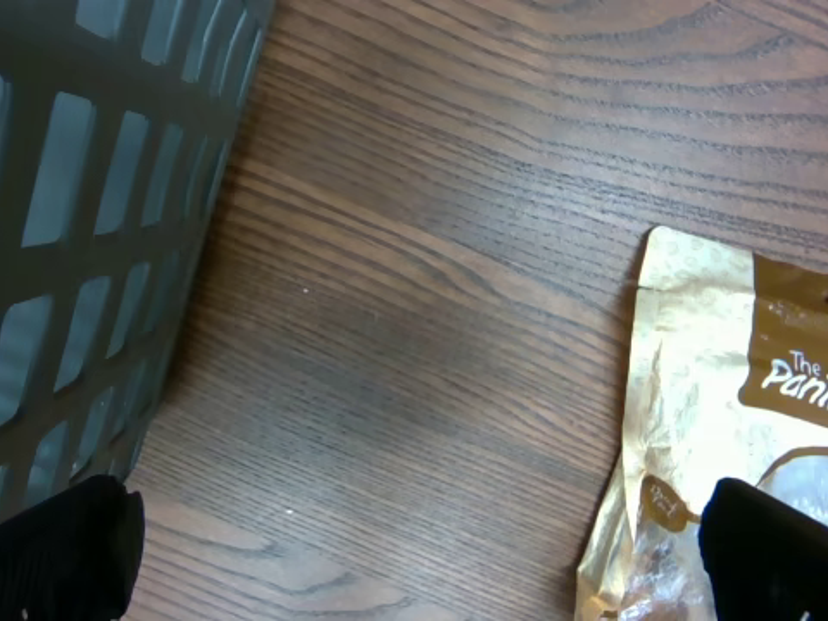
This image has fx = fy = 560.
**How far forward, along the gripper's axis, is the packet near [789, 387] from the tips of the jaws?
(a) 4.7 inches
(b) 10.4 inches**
a

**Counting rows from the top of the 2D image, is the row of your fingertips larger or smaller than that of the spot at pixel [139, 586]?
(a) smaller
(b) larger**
a

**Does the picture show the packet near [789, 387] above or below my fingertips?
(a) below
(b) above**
b

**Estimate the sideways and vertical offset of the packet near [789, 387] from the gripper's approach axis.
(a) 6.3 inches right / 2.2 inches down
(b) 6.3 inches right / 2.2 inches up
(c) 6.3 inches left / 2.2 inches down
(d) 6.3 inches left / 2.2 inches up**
a

